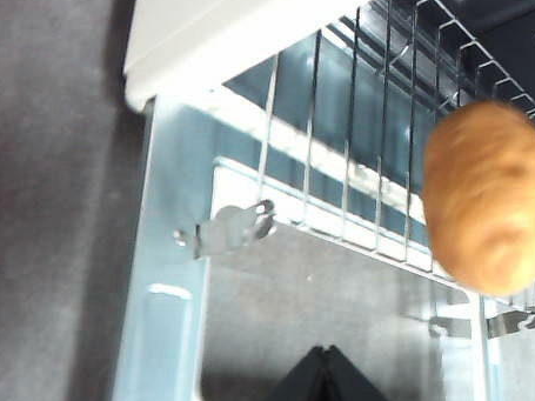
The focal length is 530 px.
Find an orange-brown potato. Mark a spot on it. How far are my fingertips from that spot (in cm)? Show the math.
Where the fingertips would meet: at (328, 384), depth ~ 12.3 cm
Orange-brown potato: at (492, 189), depth ~ 24.7 cm
Forward = object depth - fingertip depth = 24.7 - 12.3 = 12.4 cm
Right of the fingertips ~ 7.7 cm
Down from the fingertips ~ -6.0 cm
Straight-line distance = sqrt(forward**2 + right**2 + down**2) = sqrt(12.4**2 + 7.7**2 + (-6.0)**2) = 15.8 cm
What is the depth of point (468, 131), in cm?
26.5
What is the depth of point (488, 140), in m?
0.257
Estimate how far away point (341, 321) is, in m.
0.335
